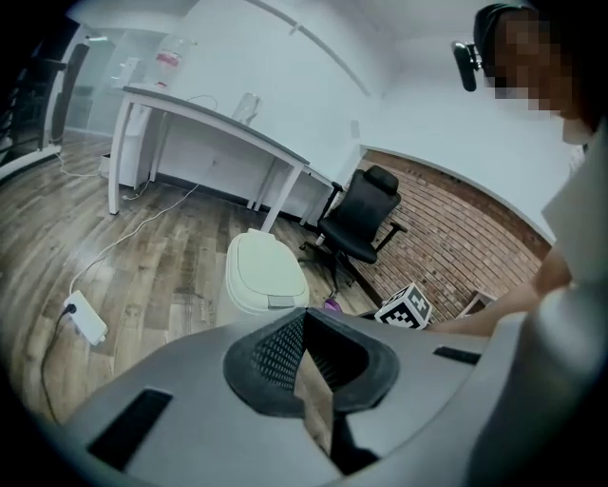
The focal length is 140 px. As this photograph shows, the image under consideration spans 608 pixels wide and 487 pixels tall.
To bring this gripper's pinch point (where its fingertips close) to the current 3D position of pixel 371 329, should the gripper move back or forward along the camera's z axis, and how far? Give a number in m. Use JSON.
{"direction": "back", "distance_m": 0.041}

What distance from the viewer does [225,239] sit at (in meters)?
0.986

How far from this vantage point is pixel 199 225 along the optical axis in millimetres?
932

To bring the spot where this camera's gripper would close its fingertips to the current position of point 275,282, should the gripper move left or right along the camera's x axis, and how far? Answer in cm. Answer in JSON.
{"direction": "left", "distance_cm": 7.6}

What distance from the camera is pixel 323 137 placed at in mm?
1522

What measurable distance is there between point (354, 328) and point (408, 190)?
1.659 m

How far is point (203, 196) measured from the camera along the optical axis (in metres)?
1.311

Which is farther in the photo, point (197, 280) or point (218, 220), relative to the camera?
point (218, 220)

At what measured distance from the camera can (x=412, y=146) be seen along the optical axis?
1.129m

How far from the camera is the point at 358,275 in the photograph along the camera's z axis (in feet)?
4.978

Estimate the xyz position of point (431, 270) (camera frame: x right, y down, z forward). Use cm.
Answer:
(109.2, 28.0, 98.8)

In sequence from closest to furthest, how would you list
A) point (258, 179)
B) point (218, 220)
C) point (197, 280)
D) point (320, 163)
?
point (197, 280)
point (218, 220)
point (258, 179)
point (320, 163)

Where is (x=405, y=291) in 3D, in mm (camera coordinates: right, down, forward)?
(178, 95, 217)

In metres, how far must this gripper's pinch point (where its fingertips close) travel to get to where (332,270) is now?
1.128

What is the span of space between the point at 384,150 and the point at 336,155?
59.9 centimetres

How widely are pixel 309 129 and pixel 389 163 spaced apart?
1003mm

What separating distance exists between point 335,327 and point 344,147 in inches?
82.91

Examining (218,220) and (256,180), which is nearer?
(218,220)

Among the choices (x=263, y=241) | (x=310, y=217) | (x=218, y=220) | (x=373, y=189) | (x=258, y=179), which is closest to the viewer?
(x=263, y=241)

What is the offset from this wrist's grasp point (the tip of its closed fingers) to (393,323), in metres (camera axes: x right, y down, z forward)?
(0.141, 0.090, 0.088)

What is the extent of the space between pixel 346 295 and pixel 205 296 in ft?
3.459

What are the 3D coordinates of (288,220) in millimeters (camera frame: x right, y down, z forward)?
(-233, -258, 2043)

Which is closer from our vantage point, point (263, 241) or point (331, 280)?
point (263, 241)

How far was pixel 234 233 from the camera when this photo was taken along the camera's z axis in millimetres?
1103

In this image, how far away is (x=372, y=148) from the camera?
154.7 cm

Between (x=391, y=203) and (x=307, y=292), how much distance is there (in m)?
1.268

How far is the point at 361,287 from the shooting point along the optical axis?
1447 mm
